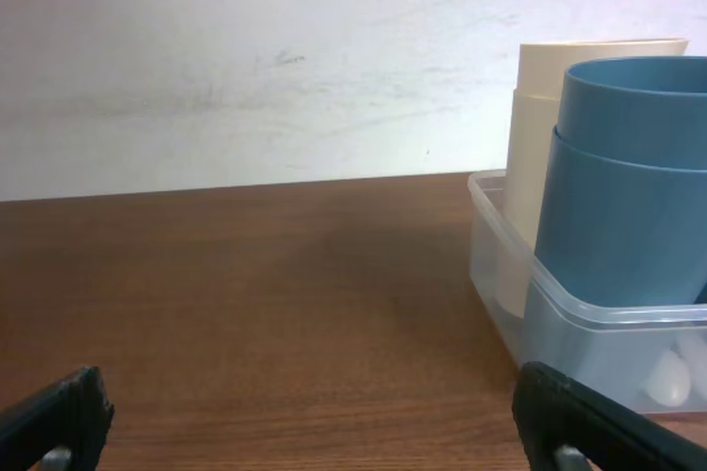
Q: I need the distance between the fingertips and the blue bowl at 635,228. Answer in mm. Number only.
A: 179
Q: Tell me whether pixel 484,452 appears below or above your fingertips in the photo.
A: below
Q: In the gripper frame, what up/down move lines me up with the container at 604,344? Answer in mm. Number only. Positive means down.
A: 77
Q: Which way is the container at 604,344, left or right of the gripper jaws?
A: right
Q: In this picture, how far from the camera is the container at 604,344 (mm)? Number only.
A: 223
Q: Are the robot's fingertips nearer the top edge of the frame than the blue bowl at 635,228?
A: no
